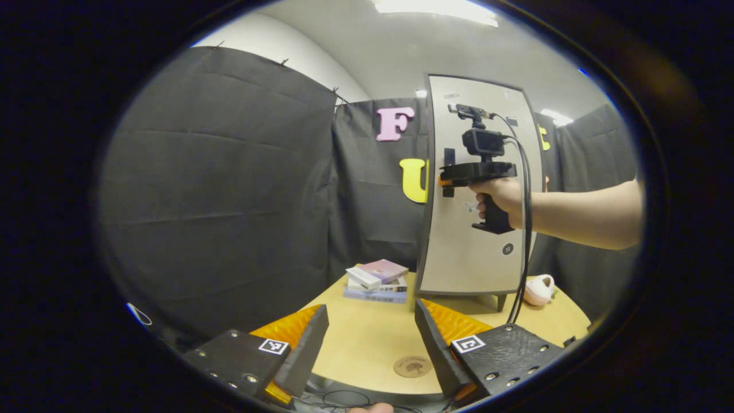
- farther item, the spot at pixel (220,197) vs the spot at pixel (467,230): The spot at pixel (220,197)
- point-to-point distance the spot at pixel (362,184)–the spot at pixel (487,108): 92.2 centimetres
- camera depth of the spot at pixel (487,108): 39.7 centimetres
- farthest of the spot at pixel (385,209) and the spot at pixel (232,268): The spot at pixel (385,209)
